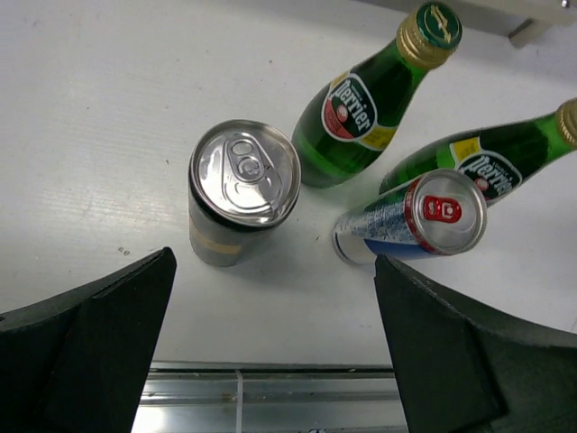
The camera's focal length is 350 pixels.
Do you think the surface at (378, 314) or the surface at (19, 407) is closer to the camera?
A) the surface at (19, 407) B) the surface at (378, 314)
A
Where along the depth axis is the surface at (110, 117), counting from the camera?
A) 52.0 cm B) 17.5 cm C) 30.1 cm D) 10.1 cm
C
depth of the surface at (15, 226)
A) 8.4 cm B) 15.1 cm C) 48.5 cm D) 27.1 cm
D
